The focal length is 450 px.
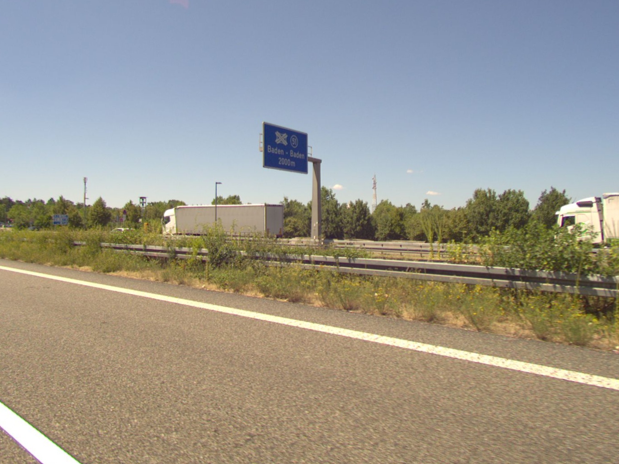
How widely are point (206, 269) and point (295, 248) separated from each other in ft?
8.82

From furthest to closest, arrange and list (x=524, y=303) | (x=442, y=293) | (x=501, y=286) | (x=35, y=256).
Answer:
(x=35, y=256)
(x=442, y=293)
(x=501, y=286)
(x=524, y=303)

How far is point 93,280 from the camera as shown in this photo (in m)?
11.3

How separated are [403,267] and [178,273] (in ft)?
20.3

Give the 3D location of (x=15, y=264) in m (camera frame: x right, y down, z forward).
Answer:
(-10.60, 1.15, 15.53)

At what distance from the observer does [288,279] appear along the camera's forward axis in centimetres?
955

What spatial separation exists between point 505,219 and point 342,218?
58.0ft

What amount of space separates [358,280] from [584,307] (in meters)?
3.80

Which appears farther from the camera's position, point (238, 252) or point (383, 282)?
point (238, 252)

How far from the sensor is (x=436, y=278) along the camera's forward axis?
783 centimetres

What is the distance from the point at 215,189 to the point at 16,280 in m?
30.4

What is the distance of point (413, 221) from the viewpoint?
154 ft

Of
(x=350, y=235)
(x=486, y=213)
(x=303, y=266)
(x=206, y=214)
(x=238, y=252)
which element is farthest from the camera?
(x=350, y=235)

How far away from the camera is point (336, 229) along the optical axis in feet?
171

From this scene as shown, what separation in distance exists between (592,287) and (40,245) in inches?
752

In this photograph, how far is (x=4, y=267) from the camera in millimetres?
14796

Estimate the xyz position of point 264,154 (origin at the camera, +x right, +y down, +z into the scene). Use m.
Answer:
(-2.95, -4.98, 29.42)

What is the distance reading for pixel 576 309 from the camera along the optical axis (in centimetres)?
612

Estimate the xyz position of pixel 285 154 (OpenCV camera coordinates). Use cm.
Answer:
(-167, -526, 3099)

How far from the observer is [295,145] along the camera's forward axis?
32.0 m

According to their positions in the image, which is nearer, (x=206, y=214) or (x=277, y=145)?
(x=277, y=145)

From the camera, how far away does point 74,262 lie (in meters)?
14.7

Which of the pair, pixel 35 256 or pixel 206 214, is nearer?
pixel 35 256
